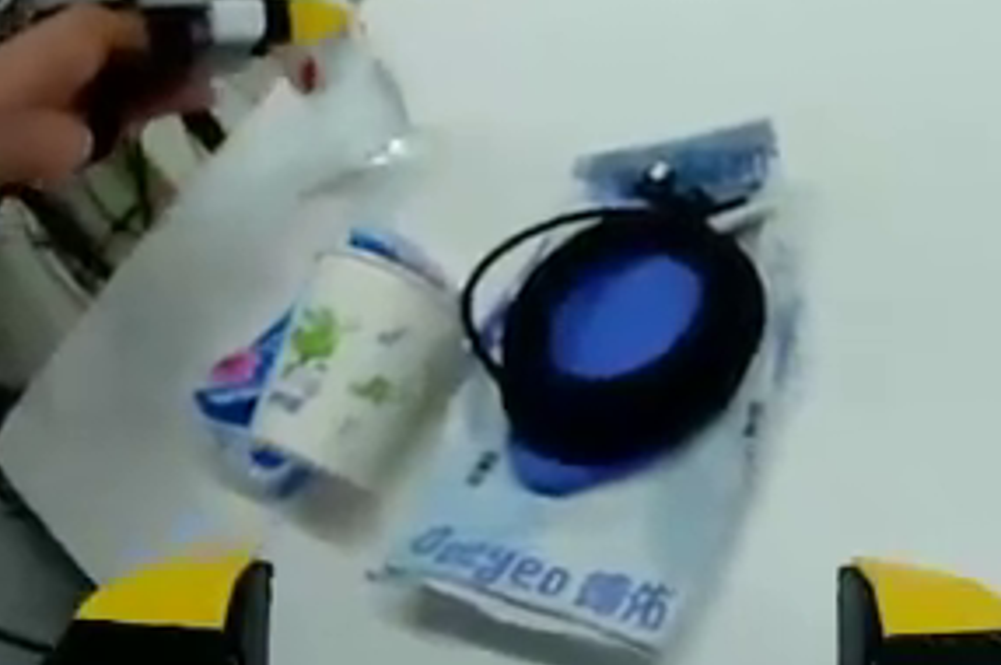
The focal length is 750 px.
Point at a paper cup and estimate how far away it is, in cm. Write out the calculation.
Location: (372, 334)
Endpoints: (289, 336), (422, 398)
Apparent size = √((422 - 289)² + (398 - 336)²) = 147 px
Real size ≈ 5.7 cm
Distance from the camera = focal length · real size / apparent size = 750 · 5.7 / 147 = 29.1 cm
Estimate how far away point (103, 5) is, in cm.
31.5
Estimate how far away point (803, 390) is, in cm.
23.6
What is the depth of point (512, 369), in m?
0.268
